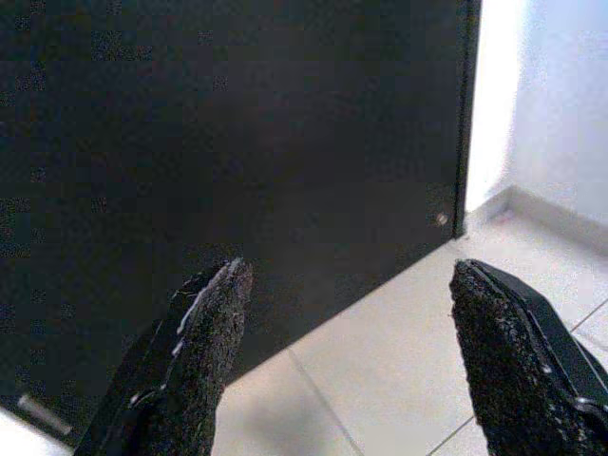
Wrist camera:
closest to lens, the point at (x=491, y=194) or the point at (x=334, y=411) ... The point at (x=334, y=411).
distance from camera to the point at (x=220, y=392) ... 9.2 centimeters.
direct distance the point at (x=526, y=44)–the point at (x=182, y=375) ... 114.5 centimeters.
